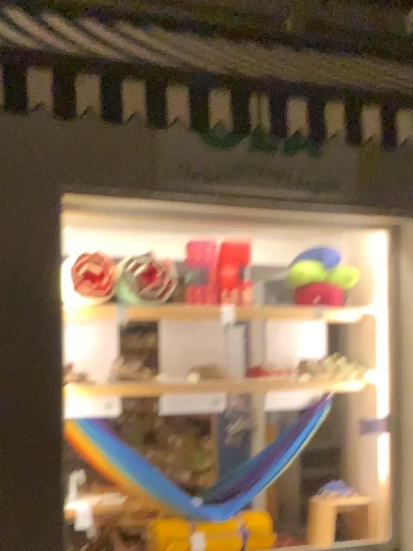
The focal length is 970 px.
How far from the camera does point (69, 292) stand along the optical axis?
15.1 ft

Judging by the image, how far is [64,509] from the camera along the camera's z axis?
14.9 ft

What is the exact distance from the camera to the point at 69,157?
4717mm

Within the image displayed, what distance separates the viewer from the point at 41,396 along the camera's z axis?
15.4 feet

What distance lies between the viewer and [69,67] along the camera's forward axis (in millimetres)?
3423

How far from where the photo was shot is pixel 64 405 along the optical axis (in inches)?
180

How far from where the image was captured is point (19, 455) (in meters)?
4.66
